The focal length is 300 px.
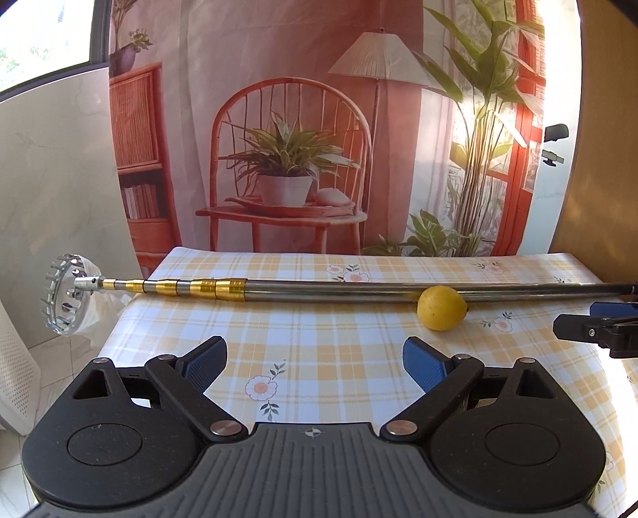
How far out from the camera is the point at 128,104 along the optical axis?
2.033 ft

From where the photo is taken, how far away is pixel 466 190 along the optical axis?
2.298 feet

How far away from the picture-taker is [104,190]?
0.882 m

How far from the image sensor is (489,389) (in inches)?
3.10

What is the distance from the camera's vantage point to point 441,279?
44.6 centimetres

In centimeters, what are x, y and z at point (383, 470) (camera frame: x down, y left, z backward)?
(3.7, -1.3, -4.4)

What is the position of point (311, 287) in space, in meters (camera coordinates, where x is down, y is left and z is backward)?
(0.023, 0.002, -0.378)

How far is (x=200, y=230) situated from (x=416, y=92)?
687mm

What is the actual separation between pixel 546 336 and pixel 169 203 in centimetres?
91.1

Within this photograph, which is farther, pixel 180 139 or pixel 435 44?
pixel 180 139

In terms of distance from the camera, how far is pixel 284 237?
0.814 metres

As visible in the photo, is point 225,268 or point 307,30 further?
point 307,30

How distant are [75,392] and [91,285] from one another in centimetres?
42.9

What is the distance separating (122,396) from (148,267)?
968 mm

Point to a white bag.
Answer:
[102, 314]

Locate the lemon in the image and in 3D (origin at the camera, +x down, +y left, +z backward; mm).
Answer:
(442, 309), at (46, -147, -316)

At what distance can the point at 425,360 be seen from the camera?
11.6cm

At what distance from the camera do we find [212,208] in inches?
30.84
